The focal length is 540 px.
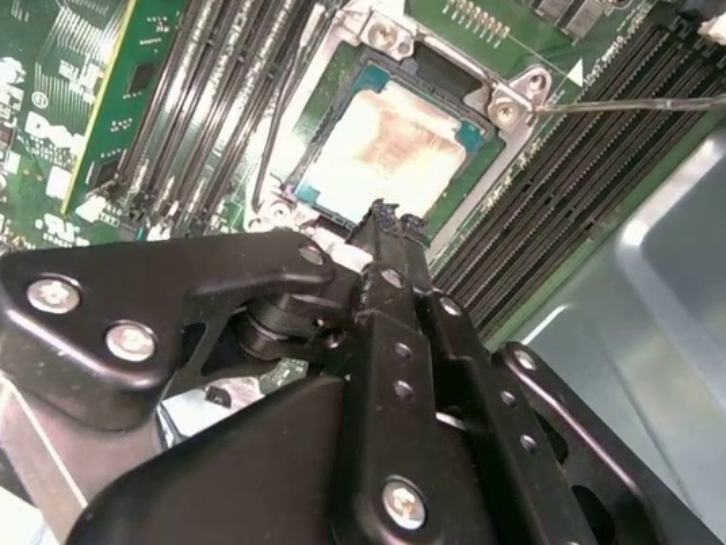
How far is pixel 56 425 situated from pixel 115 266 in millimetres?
25

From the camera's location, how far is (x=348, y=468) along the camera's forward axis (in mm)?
66

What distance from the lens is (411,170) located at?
0.18 meters

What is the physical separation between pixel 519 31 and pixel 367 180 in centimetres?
6.6

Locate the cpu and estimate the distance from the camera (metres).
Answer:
(393, 153), 0.178 metres

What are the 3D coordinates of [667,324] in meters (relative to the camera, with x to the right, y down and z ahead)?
(0.096, 0.016, 0.171)

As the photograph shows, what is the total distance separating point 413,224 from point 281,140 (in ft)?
0.18

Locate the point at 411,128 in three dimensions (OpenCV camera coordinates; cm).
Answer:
(1.5, -4.7, 17.4)

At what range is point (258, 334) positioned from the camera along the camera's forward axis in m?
0.11

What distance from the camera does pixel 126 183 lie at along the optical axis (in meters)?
0.19

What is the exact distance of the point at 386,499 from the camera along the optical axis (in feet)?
0.20

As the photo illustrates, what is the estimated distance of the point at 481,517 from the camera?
7.6 centimetres

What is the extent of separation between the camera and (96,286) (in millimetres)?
73

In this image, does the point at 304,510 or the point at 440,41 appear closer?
the point at 304,510

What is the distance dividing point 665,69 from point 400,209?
0.09 m

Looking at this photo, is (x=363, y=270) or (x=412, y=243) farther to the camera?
(x=412, y=243)

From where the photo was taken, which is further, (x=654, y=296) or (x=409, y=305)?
(x=654, y=296)

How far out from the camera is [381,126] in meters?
0.17
